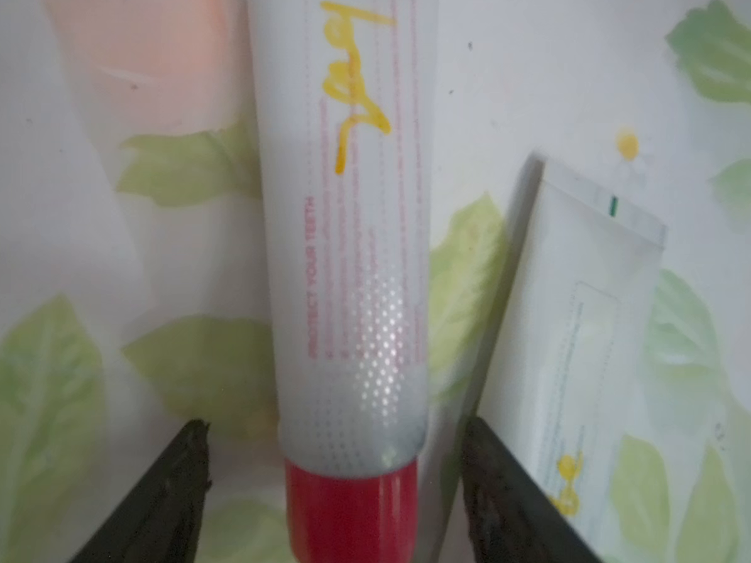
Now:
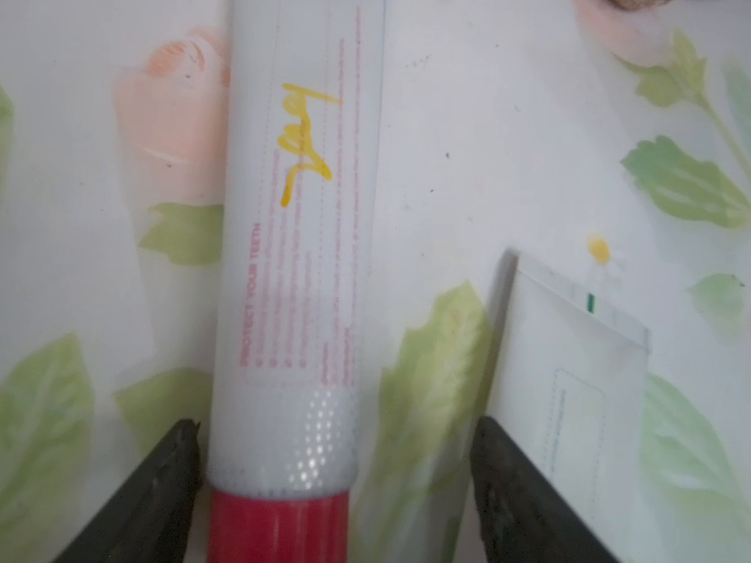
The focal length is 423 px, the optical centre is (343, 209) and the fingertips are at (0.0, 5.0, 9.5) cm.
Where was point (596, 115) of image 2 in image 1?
out of view
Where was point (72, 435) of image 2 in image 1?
[86, 392]
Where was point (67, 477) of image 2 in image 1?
[89, 429]
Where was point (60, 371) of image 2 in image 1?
[57, 334]
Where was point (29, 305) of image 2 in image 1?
[3, 271]
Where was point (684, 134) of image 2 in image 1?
out of view
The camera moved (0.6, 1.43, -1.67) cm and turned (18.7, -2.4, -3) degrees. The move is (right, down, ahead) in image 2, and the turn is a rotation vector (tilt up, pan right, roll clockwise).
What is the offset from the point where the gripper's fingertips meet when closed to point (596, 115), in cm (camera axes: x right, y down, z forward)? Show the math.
In image 1: out of view, so can't triangulate
Estimated depth ~ 14.5 cm
Right of the camera ~ 8.7 cm
Down from the camera ~ -3.0 cm
Offset = (right, down, depth) - fingertips = (8.7, -3.0, 14.5) - (0.0, 5.0, 9.5) = (8.7, -8.0, 5.0) cm
Is that point where the fingertips would close? no
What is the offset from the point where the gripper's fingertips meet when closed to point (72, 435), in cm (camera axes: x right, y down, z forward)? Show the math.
In image 1: (86, 392)
Lens distortion: small
Without the rotation = (86, 392) rotated by (-18.7, 2.4, 3) degrees = (41, 564)
Parallax in y = 564 - 435 = 129 px
Pixels from centre = 564 - 209 = 355 px
Depth = (focal length * move down - pixels from centre * move ahead) / parallax = (423 * 1.43 - 355 * (-1.67)) / 129 = (604.89 - (-592.85)) / 129 = 1197.74 / 129 = 9.3 cm
Right of the camera ~ -6.0 cm
Down from the camera ~ 4.7 cm
Offset = (right, down, depth) - fingertips = (-6.0, 4.7, 9.3) - (0.0, 5.0, 9.5) = (-6.0, -0.3, -0.2) cm
Is that point where the fingertips would close? no
